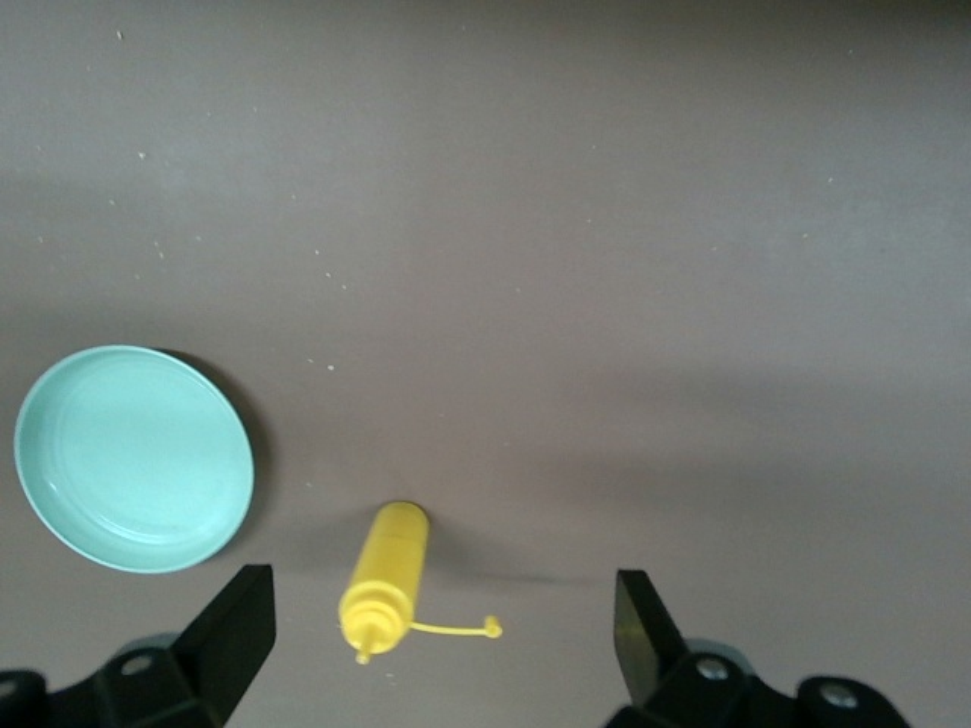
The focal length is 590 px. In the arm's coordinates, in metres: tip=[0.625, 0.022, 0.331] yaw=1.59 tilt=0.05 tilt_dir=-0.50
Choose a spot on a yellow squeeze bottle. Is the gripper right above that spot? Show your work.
Yellow squeeze bottle: pixel (380, 599)
Where the gripper would land: (481, 376)
Error right in the picture: about -0.063 m
Error up in the picture: about -0.123 m
Picture right, in the arm's axes = (cos(yaw), sin(yaw)) = (cos(1.59), sin(1.59)) = (-0.019, 1.000)
Picture up, in the arm's axes = (-sin(yaw), cos(yaw)) = (-1.000, -0.019)
Move = error right * picture right + error up * picture up = -0.063 * (-0.019, 1.000) + (-0.123) * (-1.000, -0.019) = (0.124, -0.061) m
Target = tip + move = (0.625, 0.022) + (0.124, -0.061) = (0.749, -0.039) m
Distance to move = sqrt(0.124^2 + (-0.061)^2) = 0.138 m
Lined up (within 0.02 m)? 0.138 >= 0.02, so no
